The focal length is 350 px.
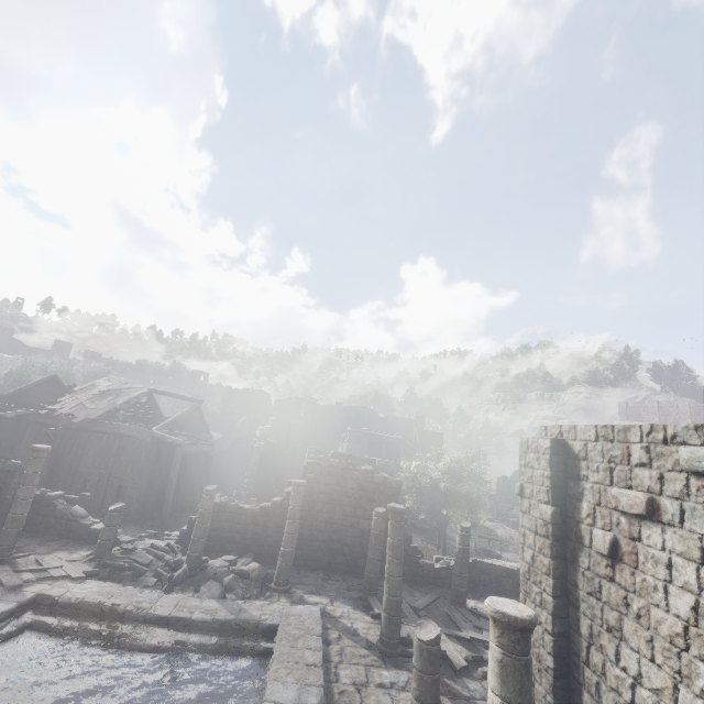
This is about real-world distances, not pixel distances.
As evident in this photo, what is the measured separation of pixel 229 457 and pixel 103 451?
16.8 metres

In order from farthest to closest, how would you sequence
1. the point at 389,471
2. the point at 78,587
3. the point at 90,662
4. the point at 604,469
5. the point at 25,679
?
the point at 389,471 → the point at 78,587 → the point at 90,662 → the point at 25,679 → the point at 604,469

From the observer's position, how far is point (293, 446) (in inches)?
2058

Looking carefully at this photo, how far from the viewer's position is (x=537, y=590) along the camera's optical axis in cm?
783

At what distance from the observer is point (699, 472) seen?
523cm

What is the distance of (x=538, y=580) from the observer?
25.7ft

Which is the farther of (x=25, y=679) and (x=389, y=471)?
(x=389, y=471)

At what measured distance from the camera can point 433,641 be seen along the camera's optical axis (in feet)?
23.9

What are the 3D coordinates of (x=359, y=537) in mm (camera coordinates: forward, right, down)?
(16531, 336, 8705)

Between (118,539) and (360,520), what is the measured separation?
10.8m

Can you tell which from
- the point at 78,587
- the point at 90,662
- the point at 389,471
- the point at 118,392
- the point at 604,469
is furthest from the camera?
the point at 118,392

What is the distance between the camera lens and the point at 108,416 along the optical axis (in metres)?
25.9

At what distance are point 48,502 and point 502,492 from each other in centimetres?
6352

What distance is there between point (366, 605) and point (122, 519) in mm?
17844

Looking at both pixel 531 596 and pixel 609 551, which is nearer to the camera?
pixel 609 551

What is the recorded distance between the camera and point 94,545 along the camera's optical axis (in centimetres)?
1542

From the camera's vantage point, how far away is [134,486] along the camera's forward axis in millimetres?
22969

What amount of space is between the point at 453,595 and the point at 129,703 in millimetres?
11191

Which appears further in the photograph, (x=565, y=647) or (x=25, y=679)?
(x=25, y=679)

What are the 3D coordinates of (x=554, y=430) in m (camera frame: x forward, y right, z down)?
(8.48, 4.89, 1.89)

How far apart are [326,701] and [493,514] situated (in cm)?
4884

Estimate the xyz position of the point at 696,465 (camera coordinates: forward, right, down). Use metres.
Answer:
(5.23, 5.12, 1.69)

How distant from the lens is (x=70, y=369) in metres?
57.2
